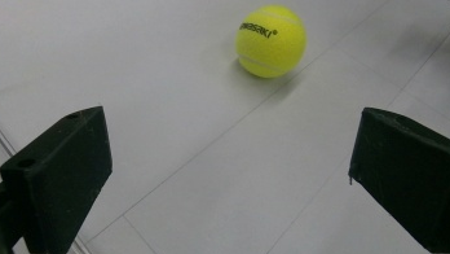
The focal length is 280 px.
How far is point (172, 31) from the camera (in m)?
0.32
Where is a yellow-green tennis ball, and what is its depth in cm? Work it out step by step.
Location: (270, 36)
Edges: (235, 41), (305, 41)
Size in the image = 305 - 235 = 70 px
True size ≈ 6.4 cm
Depth = focal length * true size / size in the image = 280 * 6.4 / 70 = 25.6 cm
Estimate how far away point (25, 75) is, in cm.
25.8
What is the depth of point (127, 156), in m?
0.23
